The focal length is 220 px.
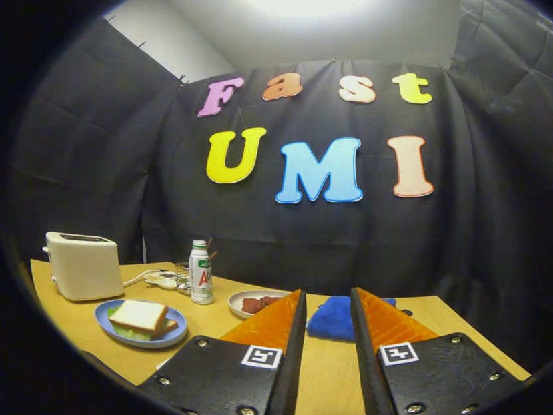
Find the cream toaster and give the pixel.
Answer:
(83, 265)

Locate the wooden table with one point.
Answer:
[324, 372]

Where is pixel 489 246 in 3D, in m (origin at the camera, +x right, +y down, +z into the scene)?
(0.738, 0.172, 0.484)

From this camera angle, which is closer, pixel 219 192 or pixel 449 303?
pixel 449 303

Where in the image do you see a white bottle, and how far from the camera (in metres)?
[200,273], 0.547 metres

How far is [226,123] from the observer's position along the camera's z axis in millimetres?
1118

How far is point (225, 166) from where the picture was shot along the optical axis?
104.2 centimetres

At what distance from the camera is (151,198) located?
3.824ft

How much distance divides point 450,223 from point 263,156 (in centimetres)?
86.8

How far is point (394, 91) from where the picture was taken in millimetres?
826

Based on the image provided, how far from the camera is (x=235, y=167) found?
1.024 meters

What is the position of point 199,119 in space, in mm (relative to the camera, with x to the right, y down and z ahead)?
(-502, -605, 1191)

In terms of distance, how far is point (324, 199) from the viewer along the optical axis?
0.839 metres

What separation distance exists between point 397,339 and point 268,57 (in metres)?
2.868

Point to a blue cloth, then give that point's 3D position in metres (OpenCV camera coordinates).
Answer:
(332, 319), at (0.098, 0.256, 0.371)

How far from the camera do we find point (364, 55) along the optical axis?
1.625m

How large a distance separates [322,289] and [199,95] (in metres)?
1.507

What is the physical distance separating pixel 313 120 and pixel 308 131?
75 mm

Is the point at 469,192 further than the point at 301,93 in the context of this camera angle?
No

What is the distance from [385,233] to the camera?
0.733 meters

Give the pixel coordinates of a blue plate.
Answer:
(108, 327)

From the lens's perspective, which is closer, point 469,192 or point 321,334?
point 321,334
